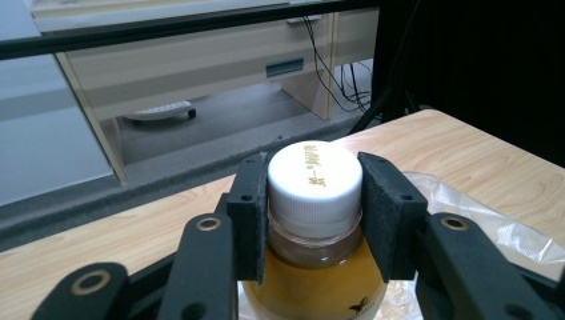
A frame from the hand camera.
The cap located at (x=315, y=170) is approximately 3 cm in width.
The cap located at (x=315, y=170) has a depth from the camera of 9 cm.
